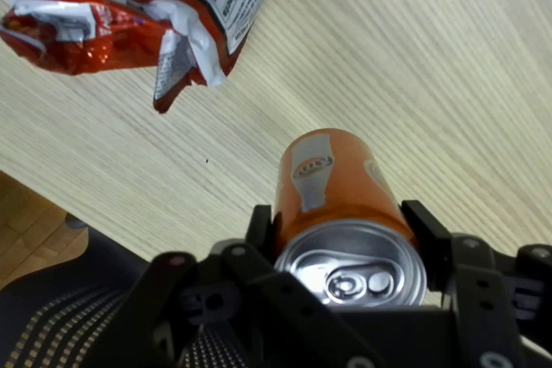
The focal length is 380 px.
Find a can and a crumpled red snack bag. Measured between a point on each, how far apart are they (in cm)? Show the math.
Can: at (340, 179), depth ~ 14.8 cm
Crumpled red snack bag: at (122, 39), depth ~ 19.9 cm
Offset across the image ~ 12.8 cm
Depth offset = 19.9 - 14.8 = 5.1 cm
Total distance = sqrt(offset across the image**2 + depth offset**2) = sqrt(12.8**2 + 5.1**2) = 13.8 cm
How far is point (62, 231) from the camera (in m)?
1.196
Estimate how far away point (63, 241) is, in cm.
121.5
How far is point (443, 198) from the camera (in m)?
0.329
